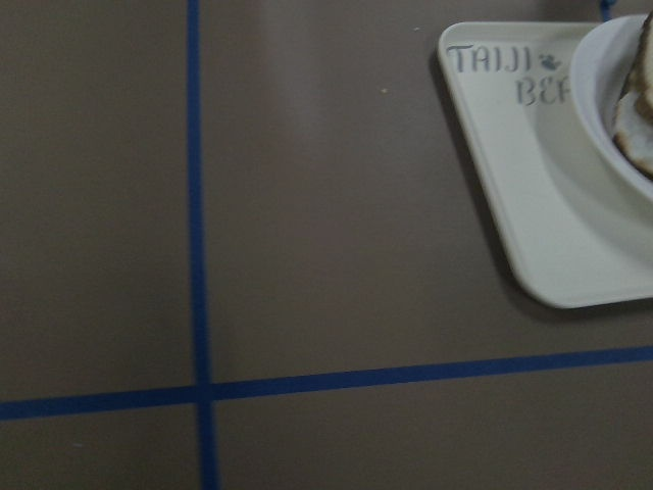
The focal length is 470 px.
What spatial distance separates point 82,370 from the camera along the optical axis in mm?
285

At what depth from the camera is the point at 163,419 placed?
0.917 ft

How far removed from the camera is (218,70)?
0.38m

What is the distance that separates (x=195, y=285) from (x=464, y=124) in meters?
0.25

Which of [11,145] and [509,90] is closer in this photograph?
[11,145]

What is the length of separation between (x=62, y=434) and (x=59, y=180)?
16.7 cm

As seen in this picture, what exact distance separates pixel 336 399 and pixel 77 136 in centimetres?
26.0

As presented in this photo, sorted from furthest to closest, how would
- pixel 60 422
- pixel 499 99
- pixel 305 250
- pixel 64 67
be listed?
pixel 499 99, pixel 64 67, pixel 305 250, pixel 60 422

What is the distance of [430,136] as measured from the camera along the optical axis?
0.38 m

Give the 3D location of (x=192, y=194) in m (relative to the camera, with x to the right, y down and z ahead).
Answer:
(-0.095, -0.037, 0.335)

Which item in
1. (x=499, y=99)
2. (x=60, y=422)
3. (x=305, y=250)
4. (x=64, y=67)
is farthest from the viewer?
(x=499, y=99)

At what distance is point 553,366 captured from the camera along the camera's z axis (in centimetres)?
32.1

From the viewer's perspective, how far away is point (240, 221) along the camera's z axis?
33.2 centimetres

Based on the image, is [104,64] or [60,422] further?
[104,64]

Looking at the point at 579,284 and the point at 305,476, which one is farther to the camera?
the point at 579,284

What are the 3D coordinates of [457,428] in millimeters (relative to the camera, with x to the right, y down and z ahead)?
(82, 114, 298)

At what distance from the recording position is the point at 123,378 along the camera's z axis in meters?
0.28

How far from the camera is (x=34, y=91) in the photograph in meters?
0.35

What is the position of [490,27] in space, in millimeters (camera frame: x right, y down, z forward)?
(148, -199, 427)

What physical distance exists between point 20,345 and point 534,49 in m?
0.47

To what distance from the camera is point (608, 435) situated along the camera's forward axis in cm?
30.8

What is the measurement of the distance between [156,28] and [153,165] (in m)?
0.13

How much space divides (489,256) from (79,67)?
34.1 cm
